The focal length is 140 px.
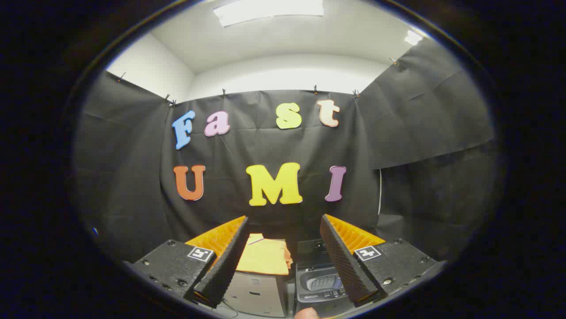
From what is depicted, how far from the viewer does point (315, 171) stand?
0.902m

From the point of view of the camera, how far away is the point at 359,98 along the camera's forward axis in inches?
35.00

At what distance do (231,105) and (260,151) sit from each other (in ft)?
1.661

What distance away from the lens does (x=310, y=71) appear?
144.0 cm

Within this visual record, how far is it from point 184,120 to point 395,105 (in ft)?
5.045

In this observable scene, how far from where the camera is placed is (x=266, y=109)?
0.965m

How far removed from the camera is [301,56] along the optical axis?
149.4 centimetres

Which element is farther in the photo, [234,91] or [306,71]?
[306,71]

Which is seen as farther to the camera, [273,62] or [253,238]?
[273,62]

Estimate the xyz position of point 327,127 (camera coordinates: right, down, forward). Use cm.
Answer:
(27.9, -26.6, 93.6)

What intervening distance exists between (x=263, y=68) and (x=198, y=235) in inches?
87.22

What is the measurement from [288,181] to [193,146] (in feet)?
2.498

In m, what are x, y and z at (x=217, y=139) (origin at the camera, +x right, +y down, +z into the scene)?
(-0.491, -0.176, 0.915)

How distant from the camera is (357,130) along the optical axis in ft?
2.990

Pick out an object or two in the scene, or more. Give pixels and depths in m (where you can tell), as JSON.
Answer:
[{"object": "small dark washing machine", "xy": [319, 285]}, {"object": "person", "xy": [307, 313]}, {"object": "light grey cabinet", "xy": [254, 293]}, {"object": "folded yellow-orange cloth", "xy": [265, 257], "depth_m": 0.394}]

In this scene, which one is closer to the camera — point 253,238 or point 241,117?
point 253,238

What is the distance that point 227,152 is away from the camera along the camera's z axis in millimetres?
896

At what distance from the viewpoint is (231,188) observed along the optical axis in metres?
0.874
